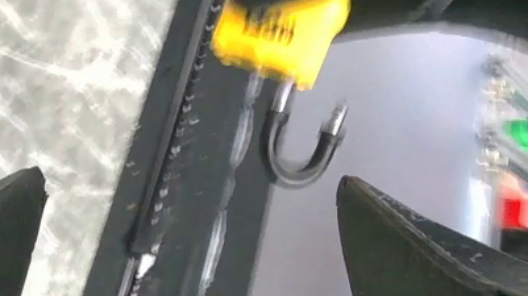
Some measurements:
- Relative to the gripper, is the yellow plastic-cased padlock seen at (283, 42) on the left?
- no
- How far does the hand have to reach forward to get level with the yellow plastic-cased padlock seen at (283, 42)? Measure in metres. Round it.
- Only counting the approach direction, the yellow plastic-cased padlock seen at (283, 42) is forward of the fingertip plane by 0.07 m.
